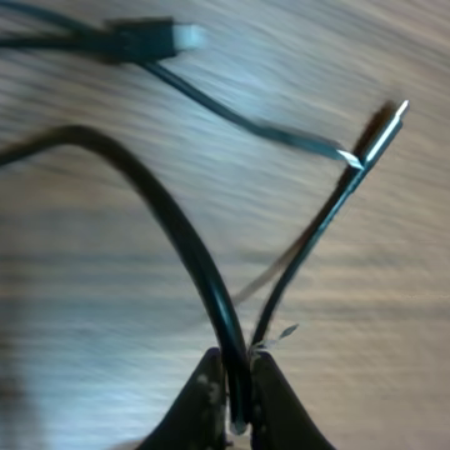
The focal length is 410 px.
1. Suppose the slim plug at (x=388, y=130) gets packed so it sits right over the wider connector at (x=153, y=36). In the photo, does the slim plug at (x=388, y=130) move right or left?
Left.
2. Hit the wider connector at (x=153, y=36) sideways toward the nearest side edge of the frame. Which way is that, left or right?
Left.
